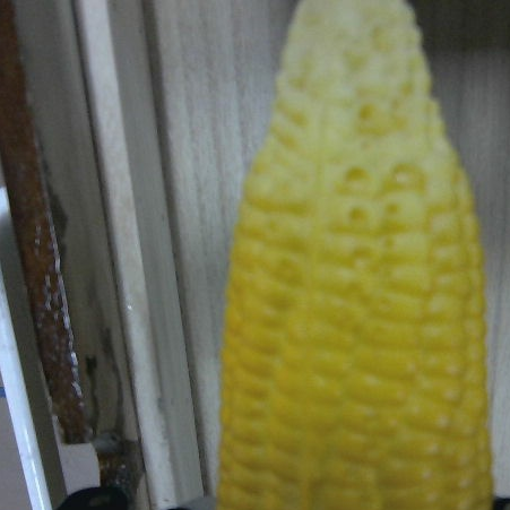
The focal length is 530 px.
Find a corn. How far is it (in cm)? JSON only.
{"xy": [354, 440], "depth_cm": 9.4}
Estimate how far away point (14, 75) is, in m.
0.119
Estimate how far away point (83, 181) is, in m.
0.142
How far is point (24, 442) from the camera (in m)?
0.179
